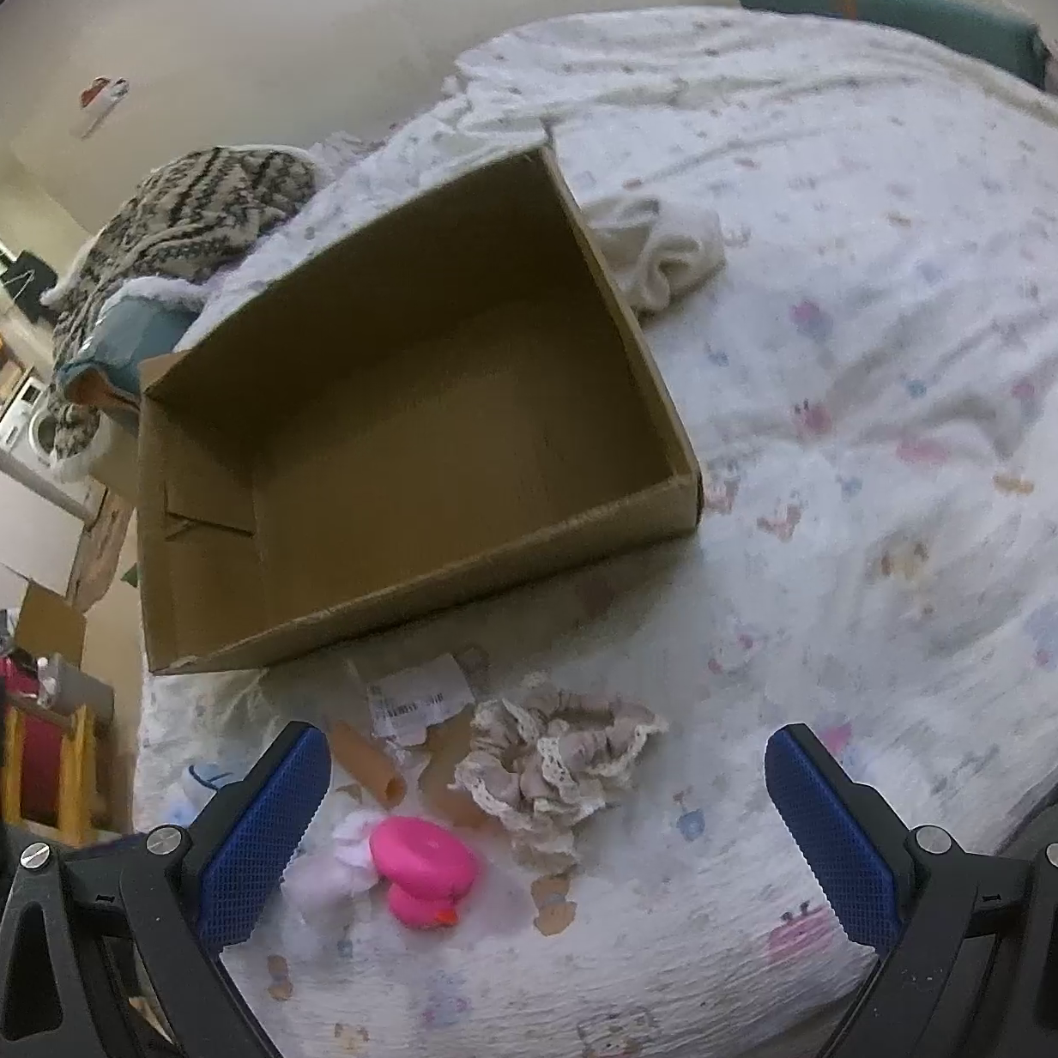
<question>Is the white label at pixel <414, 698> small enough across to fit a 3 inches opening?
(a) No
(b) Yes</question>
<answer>(b)</answer>
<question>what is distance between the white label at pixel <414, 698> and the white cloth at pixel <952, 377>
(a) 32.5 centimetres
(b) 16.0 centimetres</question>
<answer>(a)</answer>
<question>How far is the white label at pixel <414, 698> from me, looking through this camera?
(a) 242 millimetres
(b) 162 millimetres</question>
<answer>(a)</answer>
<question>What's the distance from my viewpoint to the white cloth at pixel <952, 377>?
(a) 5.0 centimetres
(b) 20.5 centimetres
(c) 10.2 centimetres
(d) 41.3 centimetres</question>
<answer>(b)</answer>
